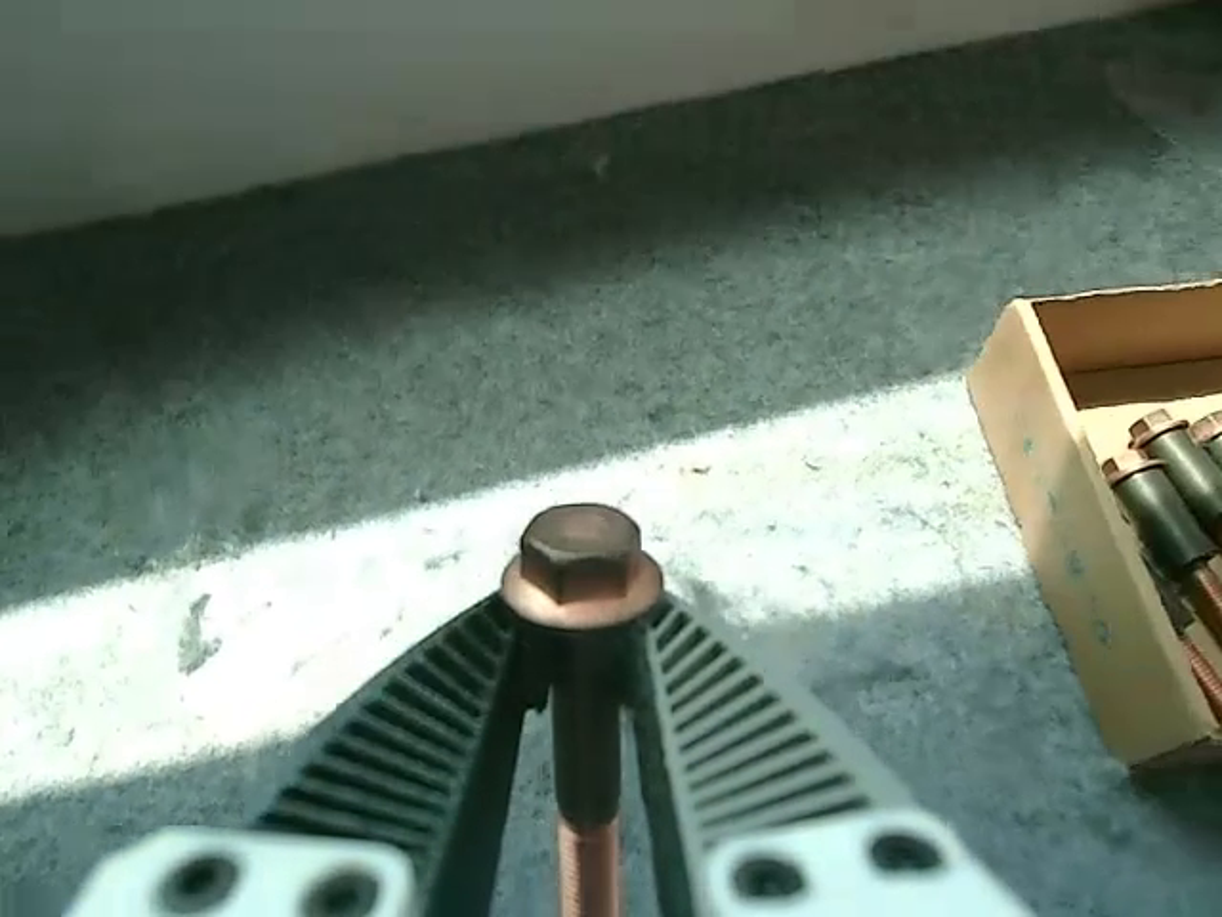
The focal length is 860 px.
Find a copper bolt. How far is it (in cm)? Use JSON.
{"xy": [579, 581], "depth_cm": 11.2}
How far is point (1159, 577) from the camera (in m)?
0.284
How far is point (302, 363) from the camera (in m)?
0.363
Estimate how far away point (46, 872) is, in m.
0.265
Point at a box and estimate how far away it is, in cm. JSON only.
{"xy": [1148, 702], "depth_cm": 24.5}
